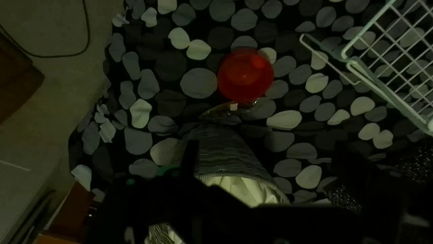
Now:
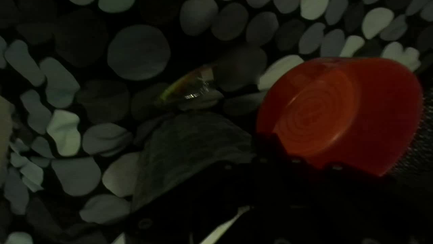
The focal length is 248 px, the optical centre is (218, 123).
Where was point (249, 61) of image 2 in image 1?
[264, 106]
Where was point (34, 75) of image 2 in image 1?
[135, 74]
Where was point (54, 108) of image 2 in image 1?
[140, 97]
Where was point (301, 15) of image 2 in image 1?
[306, 88]
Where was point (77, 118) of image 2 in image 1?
[151, 107]
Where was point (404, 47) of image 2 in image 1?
[381, 129]
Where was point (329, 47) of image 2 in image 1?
[322, 112]
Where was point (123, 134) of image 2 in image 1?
[174, 125]
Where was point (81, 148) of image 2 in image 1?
[146, 126]
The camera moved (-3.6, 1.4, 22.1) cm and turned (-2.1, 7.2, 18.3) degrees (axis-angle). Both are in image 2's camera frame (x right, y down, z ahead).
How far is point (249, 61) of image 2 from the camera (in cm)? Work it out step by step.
Same point in image 1: (264, 106)
Lens distortion: small
Without the rotation = (264, 106) rotated by (2.1, -7.2, -18.3) degrees = (224, 89)
Shift in y = 89 - 61 = 28 px
Pixels from centre = 89 - 123 = -34 px
Depth = (focal length * move down - pixels from centre * move ahead) / shift = (248 * 1.4 - (-34) * 22.1) / 28 = (347.2 - (-751.4)) / 28 = 1098.6 / 28 = 39.2 cm
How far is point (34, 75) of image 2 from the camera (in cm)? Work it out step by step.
Same point in image 1: (135, 74)
Lens distortion: small
Without the rotation = (135, 74) rotated by (2.1, -7.2, -18.3) degrees = (85, 97)
Shift in x = 85 - 34 = 51 px
Pixels from centre = 85 - 218 = -133 px
Depth = (focal length * move right - pixels from centre * move ahead) / shift = (248 * (-3.6) - (-133) * 22.1) / 51 = (-892.8 - (-2939.3)) / 51 = 2046.5 / 51 = 40.1 cm
